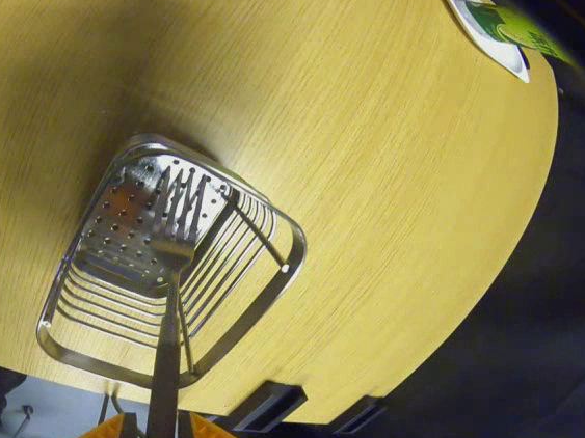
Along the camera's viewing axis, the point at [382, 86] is 9in out.
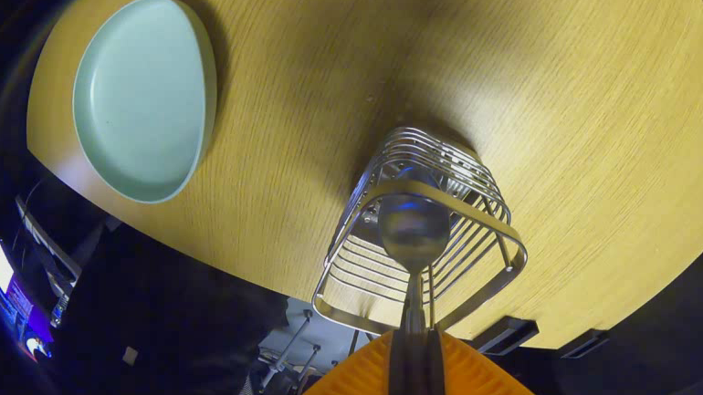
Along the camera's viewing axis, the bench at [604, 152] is 6in out.
